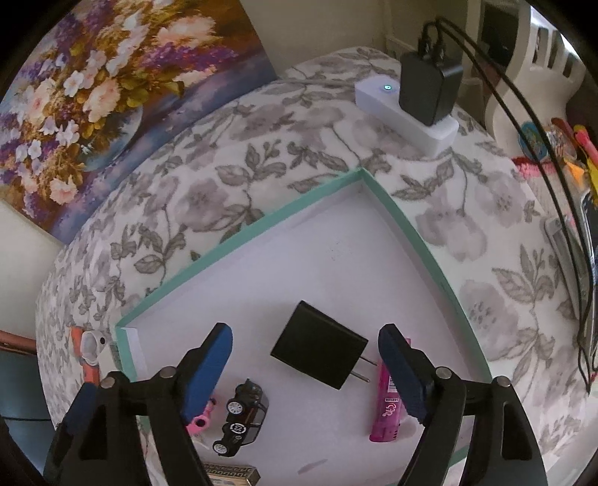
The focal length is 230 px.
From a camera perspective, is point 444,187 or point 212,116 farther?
point 212,116

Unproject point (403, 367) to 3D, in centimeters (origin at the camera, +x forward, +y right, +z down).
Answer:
(7.6, 3.9, 4.0)

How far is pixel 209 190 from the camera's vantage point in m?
0.228

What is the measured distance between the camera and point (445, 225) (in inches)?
6.40

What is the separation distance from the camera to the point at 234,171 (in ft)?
0.742

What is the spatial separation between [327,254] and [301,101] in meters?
0.208

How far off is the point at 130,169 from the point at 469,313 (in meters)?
0.500

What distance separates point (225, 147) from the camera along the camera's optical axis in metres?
0.240

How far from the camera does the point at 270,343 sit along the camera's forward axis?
0.169m

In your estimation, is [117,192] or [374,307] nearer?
[374,307]

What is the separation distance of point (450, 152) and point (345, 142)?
11.0cm

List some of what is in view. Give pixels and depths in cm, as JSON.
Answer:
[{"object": "black adapter", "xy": [427, 87], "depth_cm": 12.1}, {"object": "pink lighter", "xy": [389, 404], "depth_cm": 12.7}, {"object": "black charger", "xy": [321, 350], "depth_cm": 13.3}, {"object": "tray", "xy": [262, 228], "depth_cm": 17.3}]

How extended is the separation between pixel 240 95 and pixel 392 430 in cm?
43.3

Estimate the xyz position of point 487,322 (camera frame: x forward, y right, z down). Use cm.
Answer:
(13.4, 14.6, 4.7)

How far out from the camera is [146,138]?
0.266 m

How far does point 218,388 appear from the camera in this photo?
168 mm

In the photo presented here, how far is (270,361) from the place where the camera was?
16.5 centimetres

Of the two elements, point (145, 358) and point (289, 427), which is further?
point (145, 358)
